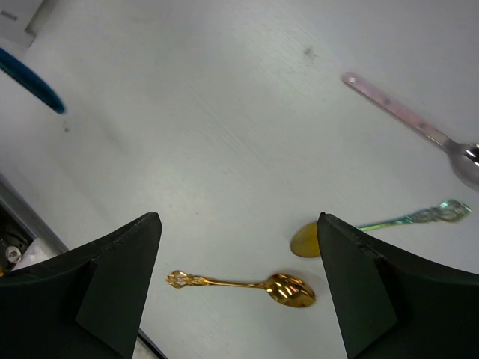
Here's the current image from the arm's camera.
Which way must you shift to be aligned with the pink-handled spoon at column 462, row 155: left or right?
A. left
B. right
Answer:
B
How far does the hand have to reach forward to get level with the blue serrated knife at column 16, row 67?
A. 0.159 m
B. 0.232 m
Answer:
A
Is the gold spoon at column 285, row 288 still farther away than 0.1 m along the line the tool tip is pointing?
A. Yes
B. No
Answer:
B
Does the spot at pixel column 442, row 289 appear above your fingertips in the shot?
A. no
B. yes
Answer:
A
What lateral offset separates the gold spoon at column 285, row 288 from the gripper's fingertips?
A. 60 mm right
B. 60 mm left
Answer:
A
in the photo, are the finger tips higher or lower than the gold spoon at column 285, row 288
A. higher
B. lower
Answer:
A
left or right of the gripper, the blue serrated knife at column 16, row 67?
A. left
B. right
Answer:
A
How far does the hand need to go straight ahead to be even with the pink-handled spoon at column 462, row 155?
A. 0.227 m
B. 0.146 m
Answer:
B
